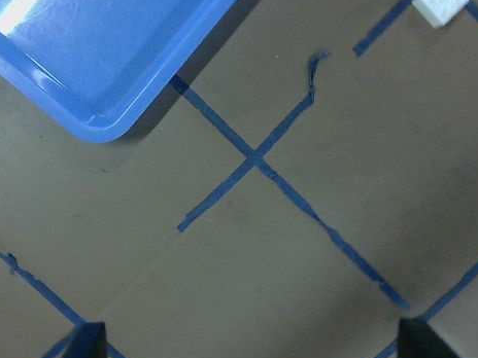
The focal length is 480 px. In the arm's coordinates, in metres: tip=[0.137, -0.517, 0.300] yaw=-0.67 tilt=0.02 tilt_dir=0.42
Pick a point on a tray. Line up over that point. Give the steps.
Tray: pixel (87, 7)
Going straight down, the gripper lands at: (225, 195)
Error right in the image ≈ -0.124 m
Error up in the image ≈ 0.179 m
Image right, in the arm's axes = (cos(yaw), sin(yaw)) = (cos(-0.67), sin(-0.67)) = (0.784, -0.621)
Image up, in the arm's axes = (-sin(yaw), cos(yaw)) = (0.621, 0.784)
Move = error right · image right + error up · image up = -0.124 · (0.784, -0.621) + 0.179 · (0.621, 0.784) = (0.014, 0.217) m
Target = tip + move = (0.137, -0.517) + (0.014, 0.217) = (0.151, -0.300) m
Length of the move = √(0.014² + 0.217²) = 0.217 m
Lined up before the move (within 0.02 m)? 0.217 ≥ 0.02, so no
